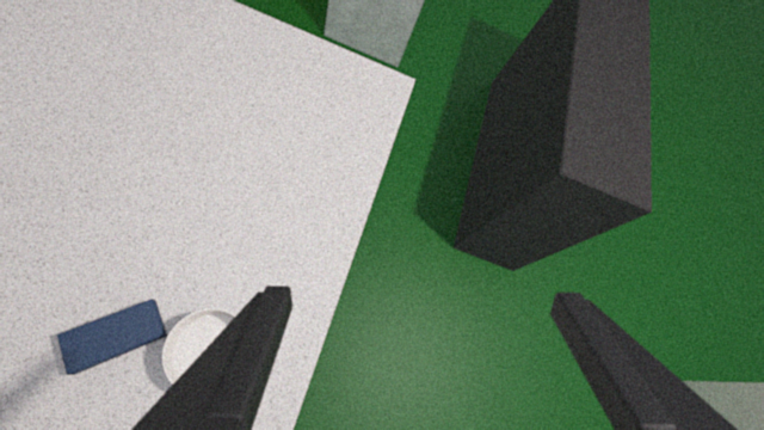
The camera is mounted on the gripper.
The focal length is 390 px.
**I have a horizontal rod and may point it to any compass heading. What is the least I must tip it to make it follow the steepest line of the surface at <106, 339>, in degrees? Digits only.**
0

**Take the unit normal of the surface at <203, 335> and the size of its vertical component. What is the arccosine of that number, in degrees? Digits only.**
0

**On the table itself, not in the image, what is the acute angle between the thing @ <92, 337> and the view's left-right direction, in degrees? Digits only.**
27

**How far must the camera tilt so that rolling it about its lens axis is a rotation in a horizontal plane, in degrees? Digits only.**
26

